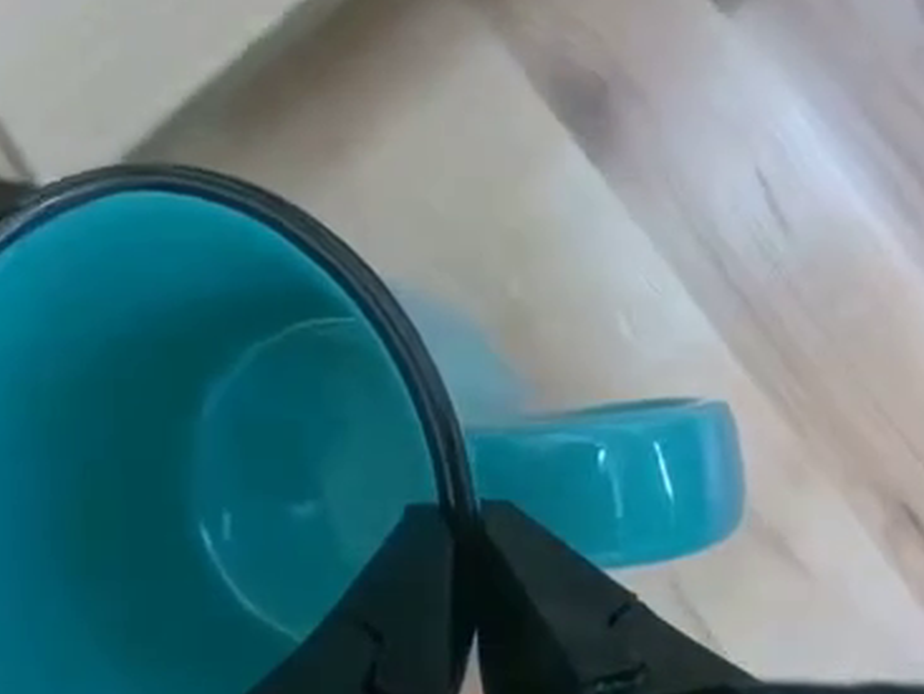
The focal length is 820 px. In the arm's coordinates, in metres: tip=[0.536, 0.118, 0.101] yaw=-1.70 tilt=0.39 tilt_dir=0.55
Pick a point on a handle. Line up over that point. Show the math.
Handle: at (629, 480)
Spot straight below the gripper: (510, 442)
Gap right in the picture ≈ 0.025 m
Gap up in the picture ≈ 0.005 m (measured parallel to the ground, though from here the point appears below the landing spot)
Picture right, in the arm's axes = (cos(yaw), sin(yaw)) = (cos(-1.70), sin(-1.70)) = (-0.129, -0.992)
Picture up, in the arm's axes = (-sin(yaw), cos(yaw)) = (0.992, -0.129)
Move = gap right * picture right + gap up * picture up = 0.025 * (-0.129, -0.992) + 0.005 * (0.992, -0.129) = (0.002, -0.025) m
Goal = tip + move = (0.536, 0.118) + (0.002, -0.025) = (0.538, 0.093) m
Distance to move = sqrt(0.002^2 + (-0.025)^2) = 0.025 m
Already lined up (within 0.02 m)? 0.025 >= 0.02, so no
